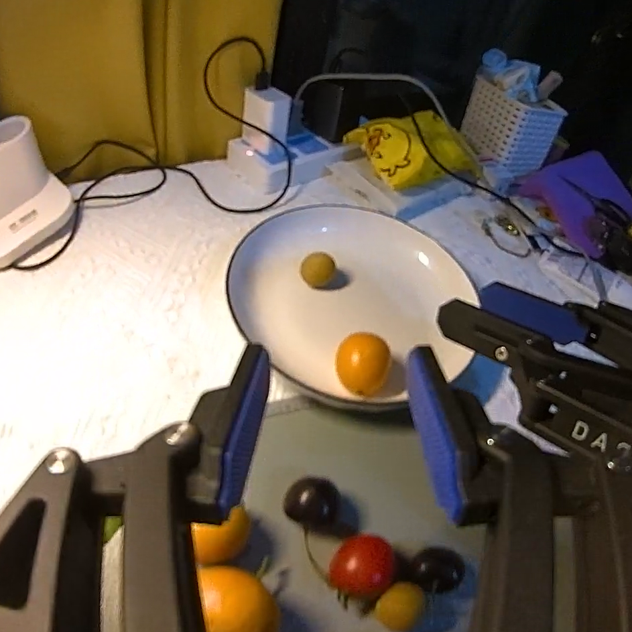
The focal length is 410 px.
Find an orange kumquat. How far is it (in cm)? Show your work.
Position in the image: (362, 362)
Opposite edges: (334, 360), (391, 368)
Apparent span = √((391 - 334)² + (368 - 360)²) = 58 px
Physical span ≈ 3.4 cm
Distance from the camera = focal length × physical span / apparent span = 410 × 3.4 / 58 = 24.0 cm
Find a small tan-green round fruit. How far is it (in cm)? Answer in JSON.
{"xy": [318, 269], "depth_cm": 29.1}
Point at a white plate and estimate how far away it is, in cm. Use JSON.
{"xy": [397, 251], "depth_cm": 33.4}
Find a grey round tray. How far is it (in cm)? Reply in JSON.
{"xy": [377, 466], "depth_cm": 20.8}
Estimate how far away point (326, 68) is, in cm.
46.7
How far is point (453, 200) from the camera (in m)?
0.439
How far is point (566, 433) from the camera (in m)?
0.101
